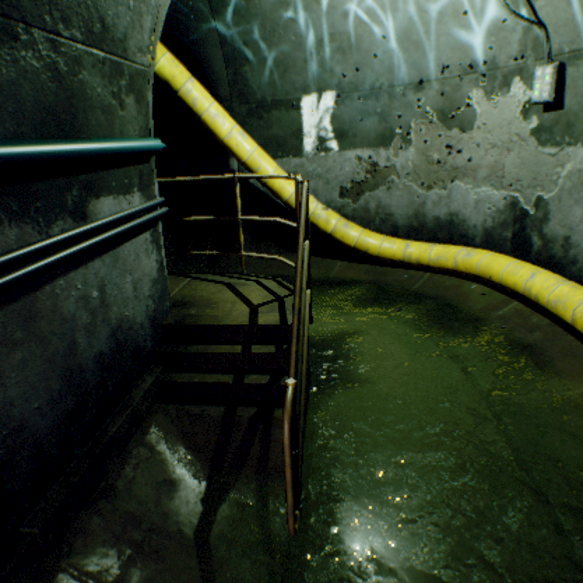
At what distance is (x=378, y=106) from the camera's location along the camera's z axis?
764 centimetres

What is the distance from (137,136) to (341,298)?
445 centimetres

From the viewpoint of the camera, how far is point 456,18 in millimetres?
6225

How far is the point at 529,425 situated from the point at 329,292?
4070mm

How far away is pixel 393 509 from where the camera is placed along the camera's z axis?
3285 mm

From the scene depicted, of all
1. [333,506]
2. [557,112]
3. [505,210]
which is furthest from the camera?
[505,210]

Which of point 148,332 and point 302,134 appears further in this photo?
point 302,134

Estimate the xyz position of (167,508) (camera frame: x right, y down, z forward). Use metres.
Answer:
(-0.86, 1.49, 2.93)

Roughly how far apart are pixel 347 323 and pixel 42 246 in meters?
4.90

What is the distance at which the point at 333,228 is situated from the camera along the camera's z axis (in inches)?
314

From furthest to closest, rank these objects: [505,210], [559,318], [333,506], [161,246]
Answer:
[505,210] > [559,318] > [161,246] > [333,506]

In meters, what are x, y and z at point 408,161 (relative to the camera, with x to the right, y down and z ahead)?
(1.88, -2.11, 7.67)

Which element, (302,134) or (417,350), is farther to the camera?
(302,134)

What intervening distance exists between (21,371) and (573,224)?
19.3 feet

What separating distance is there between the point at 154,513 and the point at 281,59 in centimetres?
719

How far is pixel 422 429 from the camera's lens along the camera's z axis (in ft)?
13.8

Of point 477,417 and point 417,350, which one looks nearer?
point 477,417

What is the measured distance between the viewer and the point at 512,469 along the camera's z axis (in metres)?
3.69

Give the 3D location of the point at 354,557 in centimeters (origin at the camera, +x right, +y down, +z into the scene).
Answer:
(40, 175, 290)

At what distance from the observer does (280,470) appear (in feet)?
10.9

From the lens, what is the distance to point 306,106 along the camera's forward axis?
805cm

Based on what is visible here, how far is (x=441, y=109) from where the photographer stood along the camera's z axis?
278 inches

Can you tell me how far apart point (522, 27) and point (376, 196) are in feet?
10.2
